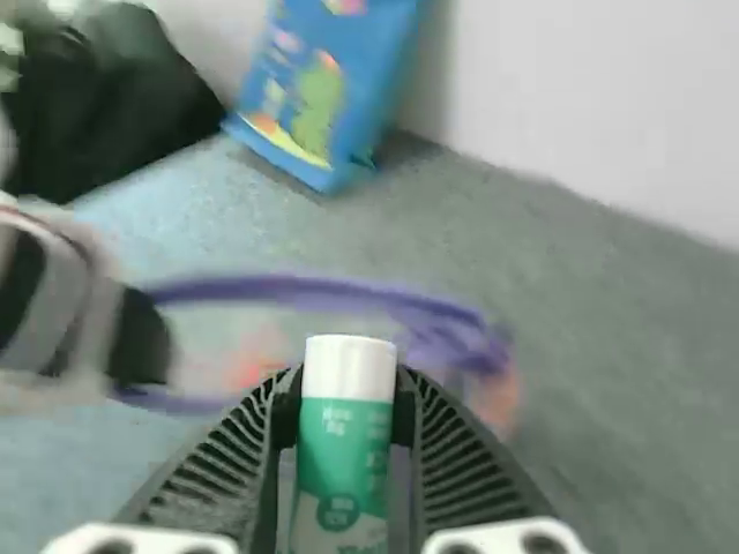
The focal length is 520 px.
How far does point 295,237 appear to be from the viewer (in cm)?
48.2

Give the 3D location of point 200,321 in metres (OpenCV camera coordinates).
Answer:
(-0.143, 0.035, 0.415)

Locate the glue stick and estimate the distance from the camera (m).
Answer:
(344,443), 0.111 m

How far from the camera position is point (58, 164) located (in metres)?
0.79

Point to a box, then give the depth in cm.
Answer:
[329,81], 53.6 cm

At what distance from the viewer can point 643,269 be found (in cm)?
40.9

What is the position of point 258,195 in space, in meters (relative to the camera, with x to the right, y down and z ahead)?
(-0.127, -0.085, 0.541)

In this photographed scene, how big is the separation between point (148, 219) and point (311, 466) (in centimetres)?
47.9

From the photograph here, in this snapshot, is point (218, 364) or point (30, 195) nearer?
point (218, 364)

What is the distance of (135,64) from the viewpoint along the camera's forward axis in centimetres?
68.0

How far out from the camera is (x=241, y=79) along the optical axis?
825 mm

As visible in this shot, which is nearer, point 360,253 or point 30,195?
point 360,253

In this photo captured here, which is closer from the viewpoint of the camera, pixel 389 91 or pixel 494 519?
pixel 494 519

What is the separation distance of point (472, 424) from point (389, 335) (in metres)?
0.28

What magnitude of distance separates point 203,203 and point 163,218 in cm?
4.2

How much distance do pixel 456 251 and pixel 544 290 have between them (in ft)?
0.27

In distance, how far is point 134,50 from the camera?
2.232 ft

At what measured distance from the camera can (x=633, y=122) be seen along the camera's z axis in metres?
0.43

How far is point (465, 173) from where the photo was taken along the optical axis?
0.53 metres
